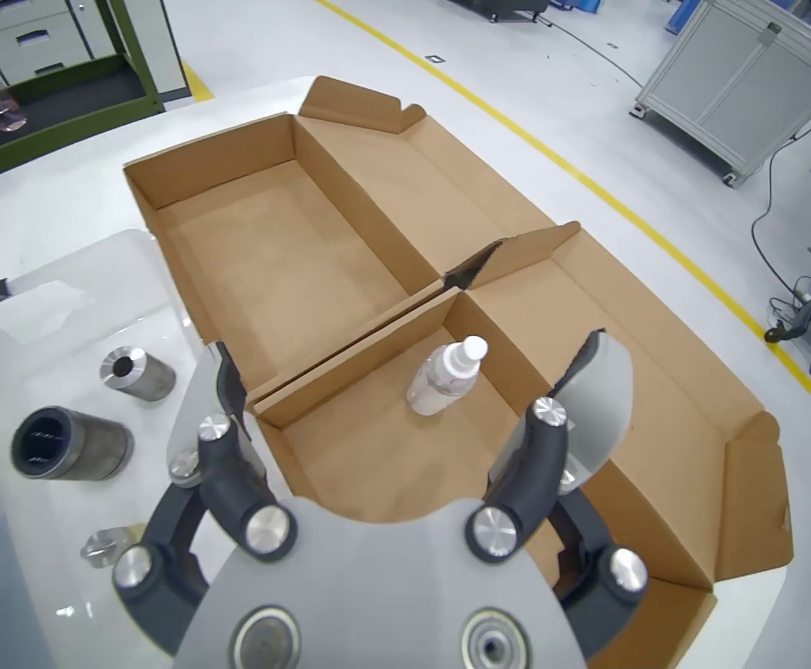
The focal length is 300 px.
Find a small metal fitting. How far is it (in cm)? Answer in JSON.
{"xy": [105, 544], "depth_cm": 19.4}
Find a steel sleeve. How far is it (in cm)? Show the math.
Pixel: (137, 372)
Edge pixels: (130, 394), (146, 352)
Size in pixels = √((146 - 130)² + (394 - 352)²) = 45 px
Physical size ≈ 3.8 cm
Depth = focal length · physical size / size in pixels = 300 · 3.8 / 45 = 25.3 cm
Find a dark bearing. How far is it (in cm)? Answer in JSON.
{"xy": [70, 442], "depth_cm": 20.1}
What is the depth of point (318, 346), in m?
0.321
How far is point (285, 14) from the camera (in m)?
2.183
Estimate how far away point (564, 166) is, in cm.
161.7
